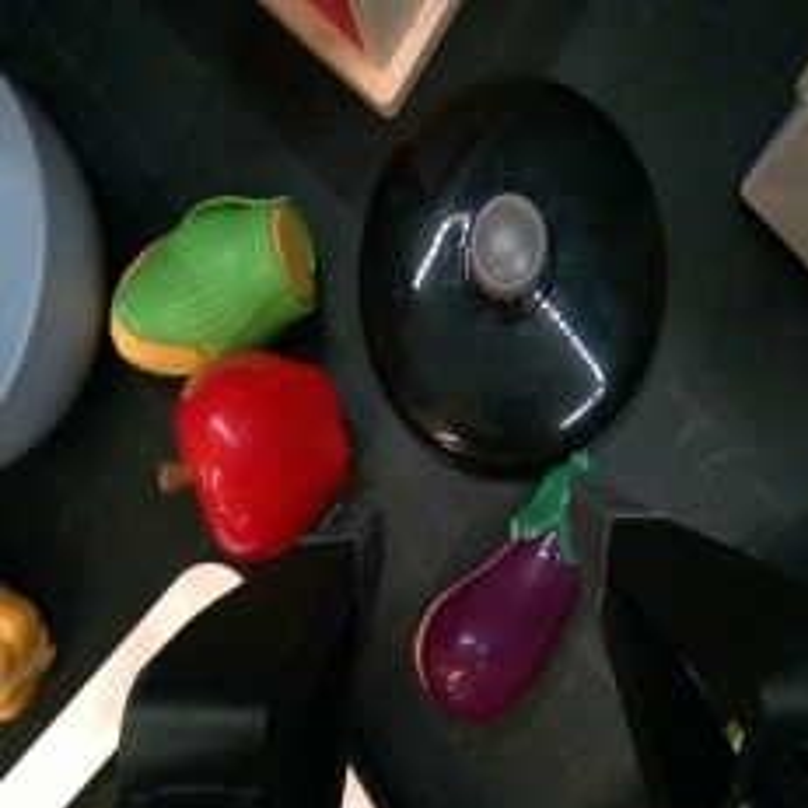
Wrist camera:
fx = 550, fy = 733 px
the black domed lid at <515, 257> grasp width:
11 cm.
